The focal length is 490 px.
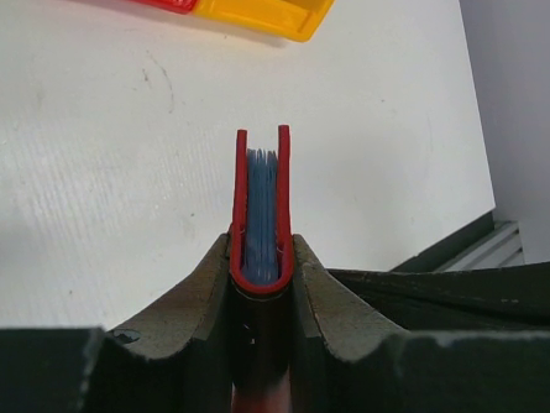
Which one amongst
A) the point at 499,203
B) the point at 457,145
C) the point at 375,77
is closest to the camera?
the point at 375,77

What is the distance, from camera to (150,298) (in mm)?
350

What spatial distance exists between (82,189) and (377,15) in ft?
1.267

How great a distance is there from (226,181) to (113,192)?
9.7 cm

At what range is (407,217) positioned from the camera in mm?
562

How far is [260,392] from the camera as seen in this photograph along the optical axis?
0.134 meters

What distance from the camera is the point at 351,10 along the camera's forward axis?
20.04 inches

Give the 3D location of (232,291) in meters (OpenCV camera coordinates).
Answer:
(-0.009, 0.019, 0.109)

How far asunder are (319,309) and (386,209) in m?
0.463

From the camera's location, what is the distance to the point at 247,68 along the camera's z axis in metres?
0.414

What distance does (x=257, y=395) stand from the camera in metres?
0.134

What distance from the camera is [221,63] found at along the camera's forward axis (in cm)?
39.6

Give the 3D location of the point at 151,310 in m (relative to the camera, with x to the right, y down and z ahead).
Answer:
(-0.022, 0.019, 0.087)

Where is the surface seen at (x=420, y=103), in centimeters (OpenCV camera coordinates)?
(17.8, -12.6, 58.9)

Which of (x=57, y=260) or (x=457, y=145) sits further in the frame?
(x=457, y=145)

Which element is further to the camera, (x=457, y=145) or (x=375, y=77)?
(x=457, y=145)

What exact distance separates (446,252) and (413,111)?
18.6cm

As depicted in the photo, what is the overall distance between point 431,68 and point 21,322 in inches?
21.00

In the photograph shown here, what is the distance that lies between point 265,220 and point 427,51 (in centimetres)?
54.8

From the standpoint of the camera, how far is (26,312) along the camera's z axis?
11.61 inches

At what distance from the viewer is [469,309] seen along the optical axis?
0.432ft

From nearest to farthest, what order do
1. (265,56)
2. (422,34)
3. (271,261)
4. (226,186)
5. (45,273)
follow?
(271,261)
(45,273)
(226,186)
(265,56)
(422,34)

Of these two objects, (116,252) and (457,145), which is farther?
(457,145)
